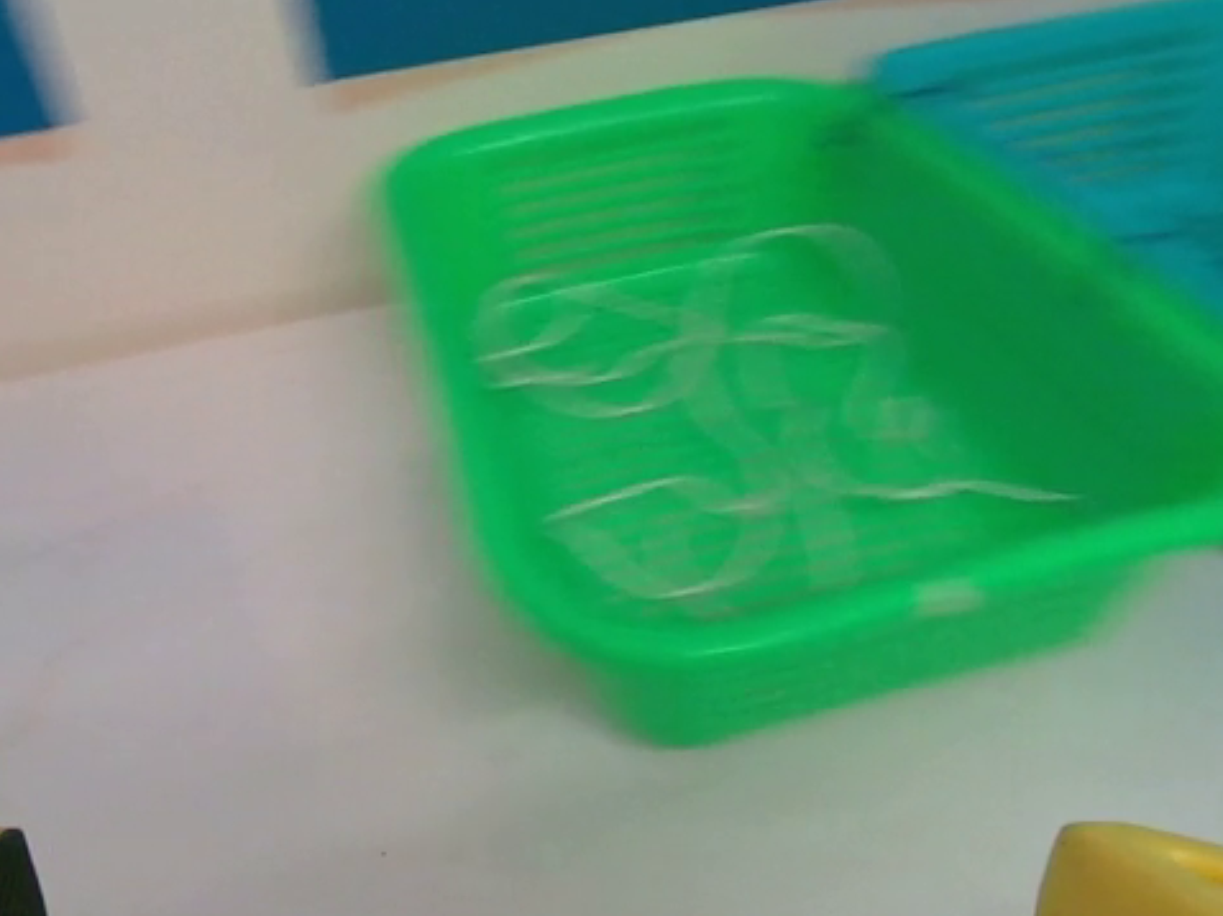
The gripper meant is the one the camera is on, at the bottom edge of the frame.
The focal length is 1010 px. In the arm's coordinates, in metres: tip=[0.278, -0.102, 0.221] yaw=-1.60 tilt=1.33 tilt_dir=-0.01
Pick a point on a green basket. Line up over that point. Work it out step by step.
Green basket: at (1057, 374)
Going straight down, the gripper lands: below the image
Offset right in the image ≈ 0.195 m
Offset up in the image ≈ 0.283 m
Image right, in the arm's axes = (cos(yaw), sin(yaw)) = (cos(-1.60), sin(-1.60)) = (-0.029, -1.000)
Image up, in the arm's axes = (-sin(yaw), cos(yaw)) = (1.000, -0.029)
Move = offset right · image right + offset up · image up = 0.195 · (-0.029, -1.000) + 0.283 · (1.000, -0.029) = (0.277, -0.203) m
Goal = tip + move = (0.278, -0.102) + (0.277, -0.203) = (0.555, -0.305) m
Distance to move = √(0.277² + (-0.203)²) = 0.343 m
Lined up already (within 0.02 m)? 0.343 ≥ 0.02, so no
